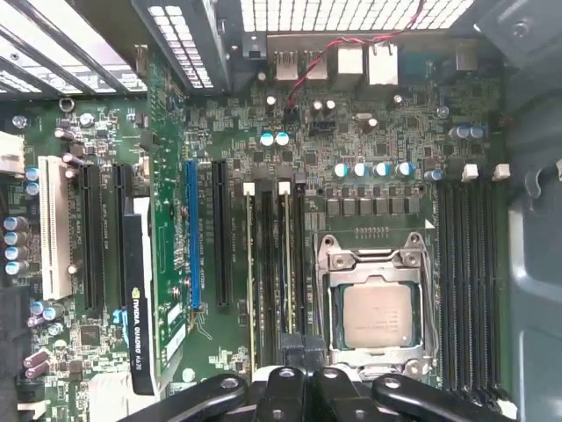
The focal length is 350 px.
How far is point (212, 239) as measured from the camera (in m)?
0.223

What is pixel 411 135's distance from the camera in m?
0.226

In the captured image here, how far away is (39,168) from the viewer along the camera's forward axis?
204 millimetres

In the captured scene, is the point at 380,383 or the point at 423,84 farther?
the point at 423,84

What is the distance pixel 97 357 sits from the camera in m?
0.221

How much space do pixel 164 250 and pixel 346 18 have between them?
146mm

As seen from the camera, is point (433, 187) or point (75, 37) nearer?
point (75, 37)

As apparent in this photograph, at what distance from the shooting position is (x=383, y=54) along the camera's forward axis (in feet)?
0.640

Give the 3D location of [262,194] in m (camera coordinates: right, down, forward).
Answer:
(-0.011, -0.013, 0.219)

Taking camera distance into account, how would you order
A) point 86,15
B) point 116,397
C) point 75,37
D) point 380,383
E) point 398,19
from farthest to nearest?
1. point 116,397
2. point 398,19
3. point 75,37
4. point 86,15
5. point 380,383

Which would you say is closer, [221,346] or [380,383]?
[380,383]

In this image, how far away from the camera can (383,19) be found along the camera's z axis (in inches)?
7.00

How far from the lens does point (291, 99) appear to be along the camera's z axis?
21.8cm

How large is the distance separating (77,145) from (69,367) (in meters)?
0.140

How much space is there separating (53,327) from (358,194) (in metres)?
0.211

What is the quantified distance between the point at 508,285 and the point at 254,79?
21.5 cm

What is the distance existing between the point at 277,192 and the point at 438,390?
143mm

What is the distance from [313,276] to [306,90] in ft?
0.385

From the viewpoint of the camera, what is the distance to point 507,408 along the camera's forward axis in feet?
0.696

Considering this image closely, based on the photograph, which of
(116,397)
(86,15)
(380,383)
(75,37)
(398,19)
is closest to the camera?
(380,383)

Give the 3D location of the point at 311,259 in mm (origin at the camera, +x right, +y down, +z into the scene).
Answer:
(20, 28, 224)

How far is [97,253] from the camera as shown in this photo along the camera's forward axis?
21.4 cm

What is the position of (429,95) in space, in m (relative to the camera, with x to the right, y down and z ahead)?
(0.098, -0.079, 0.226)
